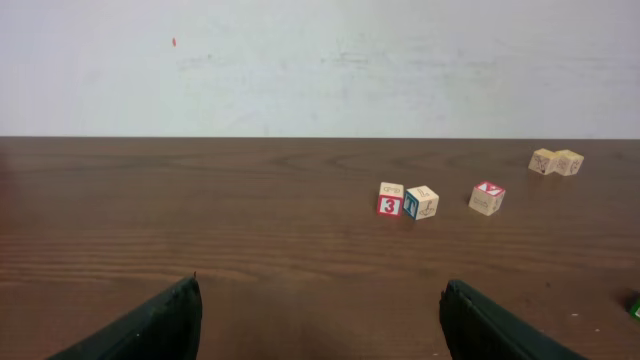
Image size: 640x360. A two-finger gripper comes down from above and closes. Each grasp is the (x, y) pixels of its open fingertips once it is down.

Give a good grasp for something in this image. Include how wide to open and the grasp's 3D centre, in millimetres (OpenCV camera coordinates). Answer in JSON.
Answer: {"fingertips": [[374, 194], [393, 220]], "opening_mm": 58, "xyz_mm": [77, 33, 412]}

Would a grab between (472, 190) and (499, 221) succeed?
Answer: Yes

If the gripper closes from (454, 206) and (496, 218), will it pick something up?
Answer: No

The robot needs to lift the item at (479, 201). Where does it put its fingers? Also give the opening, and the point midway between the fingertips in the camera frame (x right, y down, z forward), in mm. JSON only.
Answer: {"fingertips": [[467, 197], [500, 213]], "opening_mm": 44, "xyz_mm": [210, 32, 422]}

